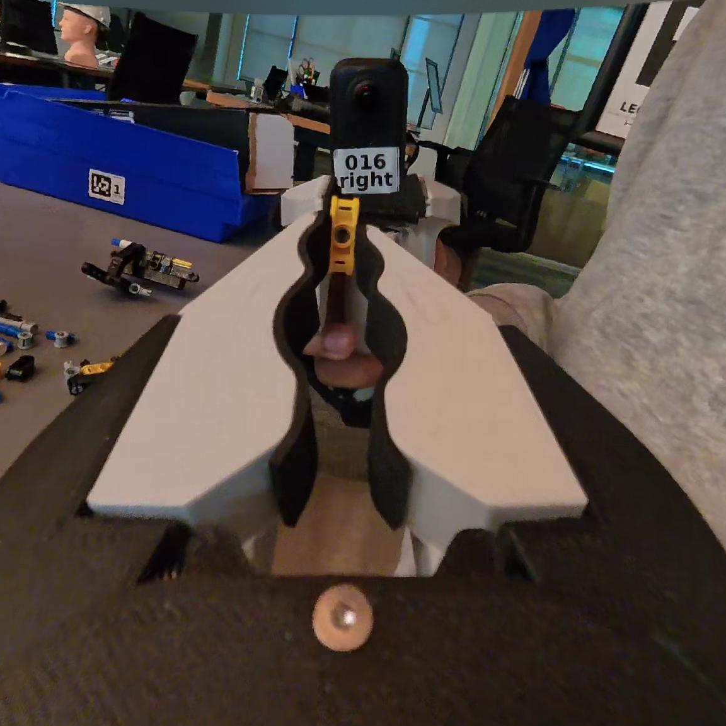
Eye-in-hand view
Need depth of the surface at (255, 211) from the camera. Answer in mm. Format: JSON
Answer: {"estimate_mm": 569}
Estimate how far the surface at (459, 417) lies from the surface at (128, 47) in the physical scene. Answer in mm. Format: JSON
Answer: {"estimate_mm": 2646}
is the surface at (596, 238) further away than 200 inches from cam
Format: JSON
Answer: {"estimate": false}
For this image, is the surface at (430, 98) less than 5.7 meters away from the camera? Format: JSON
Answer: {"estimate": true}
